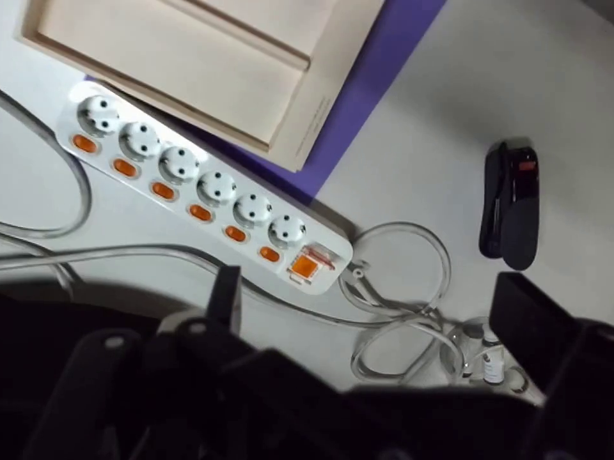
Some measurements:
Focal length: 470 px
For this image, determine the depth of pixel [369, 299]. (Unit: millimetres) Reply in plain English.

Its depth is about 552mm.

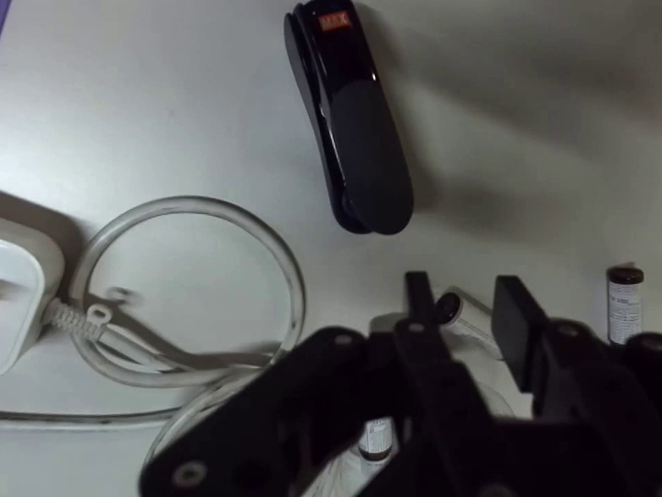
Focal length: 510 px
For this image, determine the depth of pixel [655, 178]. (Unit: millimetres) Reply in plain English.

Its depth is about 374mm.

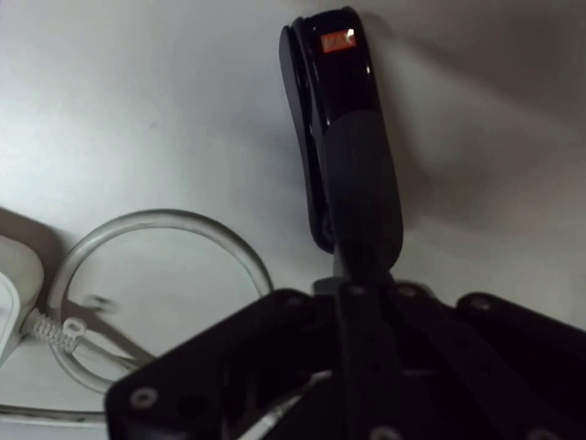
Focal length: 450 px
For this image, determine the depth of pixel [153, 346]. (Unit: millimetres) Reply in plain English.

Its depth is about 280mm.

